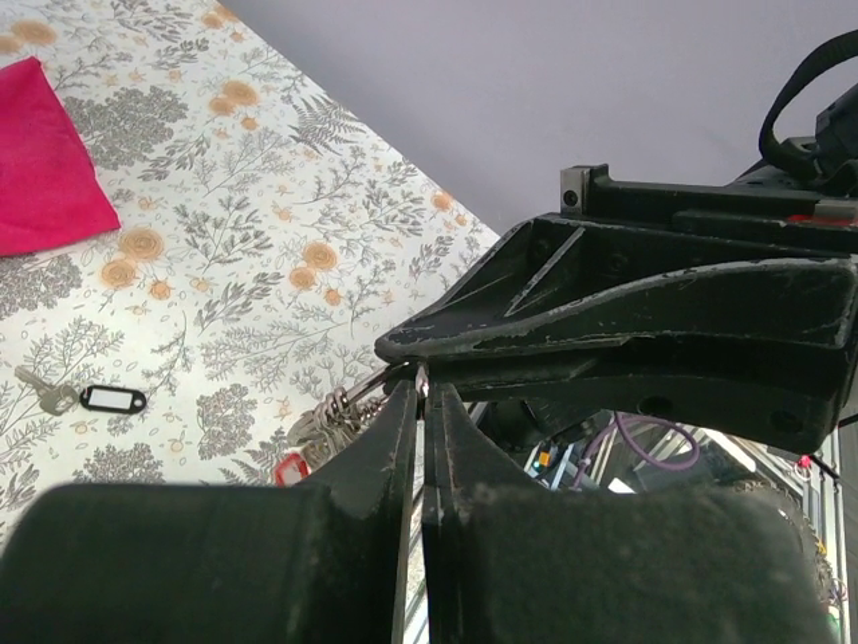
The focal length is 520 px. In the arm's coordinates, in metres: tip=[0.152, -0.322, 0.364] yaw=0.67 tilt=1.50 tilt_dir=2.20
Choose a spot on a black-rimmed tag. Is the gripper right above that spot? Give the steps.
Black-rimmed tag: at (97, 399)
Going straight down, the gripper lands at: (224, 582)
Gap right in the picture: about -0.130 m
Gap up in the picture: about 0.129 m
Picture right, in the arm's axes = (cos(yaw), sin(yaw)) = (cos(0.67), sin(0.67)) = (0.784, 0.621)
Picture up, in the arm's axes = (-sin(yaw), cos(yaw)) = (-0.621, 0.784)
Move = gap right * picture right + gap up * picture up = -0.130 * (0.784, 0.621) + 0.129 * (-0.621, 0.784) = (-0.182, 0.020) m
Target = tip + move = (0.152, -0.322) + (-0.182, 0.020) = (-0.030, -0.302) m
Length of the move = sqrt((-0.182)^2 + 0.020^2) = 0.183 m
Lined up (within 0.02 m)? 0.183 >= 0.02, so no
